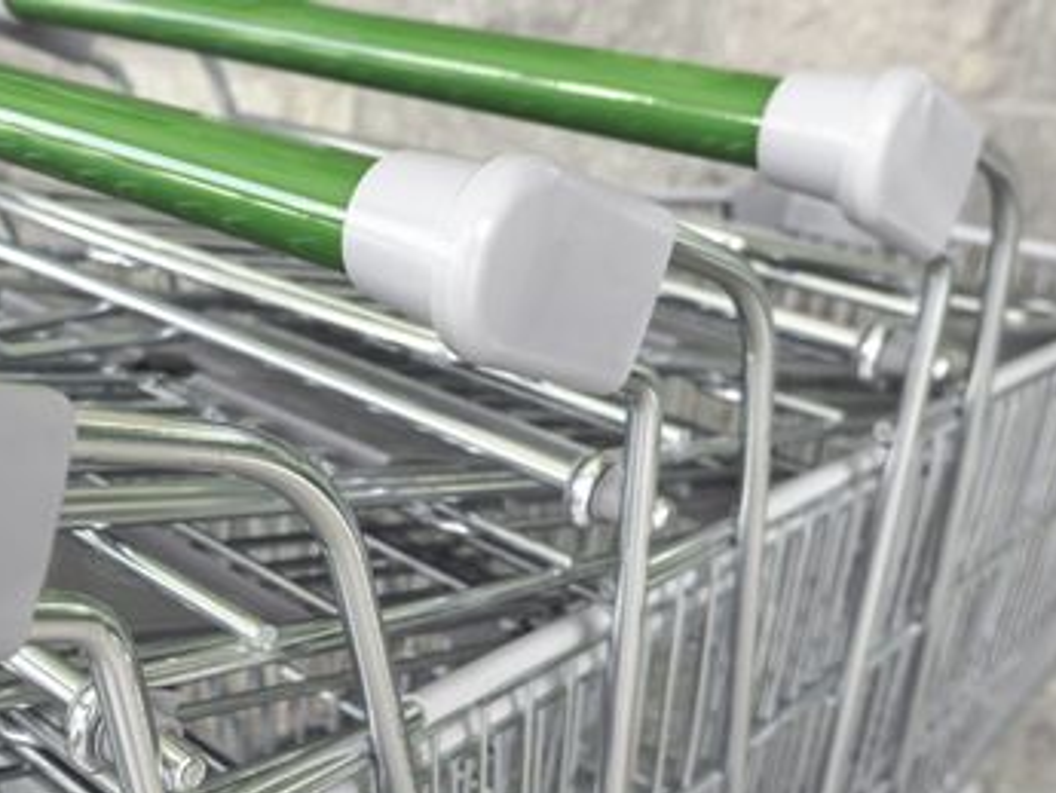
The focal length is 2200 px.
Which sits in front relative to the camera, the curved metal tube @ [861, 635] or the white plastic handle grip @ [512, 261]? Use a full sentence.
Of the two, the curved metal tube @ [861, 635] and the white plastic handle grip @ [512, 261], the one nearest the camera is the white plastic handle grip.
